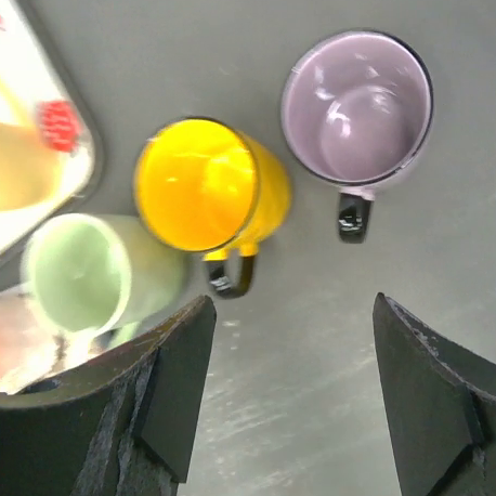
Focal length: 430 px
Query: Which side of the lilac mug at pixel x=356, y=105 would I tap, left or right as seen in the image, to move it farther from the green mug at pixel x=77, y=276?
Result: left
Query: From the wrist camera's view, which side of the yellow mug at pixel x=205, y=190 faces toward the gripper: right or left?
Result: right
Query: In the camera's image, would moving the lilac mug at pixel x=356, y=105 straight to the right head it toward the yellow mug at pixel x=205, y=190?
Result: no
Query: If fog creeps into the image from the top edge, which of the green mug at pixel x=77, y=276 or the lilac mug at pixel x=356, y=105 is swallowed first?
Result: the lilac mug
